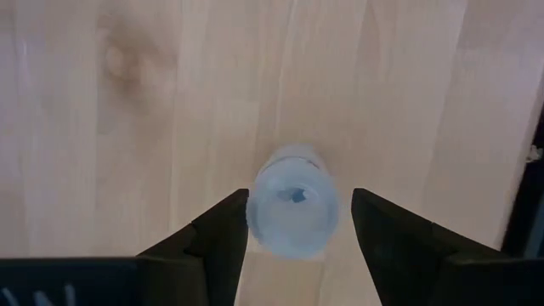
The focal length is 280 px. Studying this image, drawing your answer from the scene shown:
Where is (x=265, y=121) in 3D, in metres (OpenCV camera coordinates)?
(-0.005, -0.018, 0.147)

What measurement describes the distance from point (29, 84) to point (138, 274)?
0.589ft

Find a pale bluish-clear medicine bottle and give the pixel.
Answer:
[293,211]

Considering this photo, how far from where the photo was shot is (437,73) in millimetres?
137

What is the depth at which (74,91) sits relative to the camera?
0.153 metres

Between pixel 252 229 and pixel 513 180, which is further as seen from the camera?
pixel 513 180

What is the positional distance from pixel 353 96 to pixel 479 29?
0.068m

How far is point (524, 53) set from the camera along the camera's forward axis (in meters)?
0.133

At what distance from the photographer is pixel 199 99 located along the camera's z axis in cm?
14.8

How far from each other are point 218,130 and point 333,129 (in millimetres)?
62

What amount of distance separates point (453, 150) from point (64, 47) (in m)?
0.217

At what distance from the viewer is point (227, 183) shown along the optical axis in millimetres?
155

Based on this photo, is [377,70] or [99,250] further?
[99,250]

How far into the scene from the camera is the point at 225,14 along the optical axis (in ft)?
0.459

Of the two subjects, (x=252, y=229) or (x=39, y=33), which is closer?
(x=252, y=229)

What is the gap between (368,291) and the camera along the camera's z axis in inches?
6.26

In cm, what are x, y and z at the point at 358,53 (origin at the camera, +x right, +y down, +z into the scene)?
(4.2, -5.1, 13.8)

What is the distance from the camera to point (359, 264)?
0.157 metres
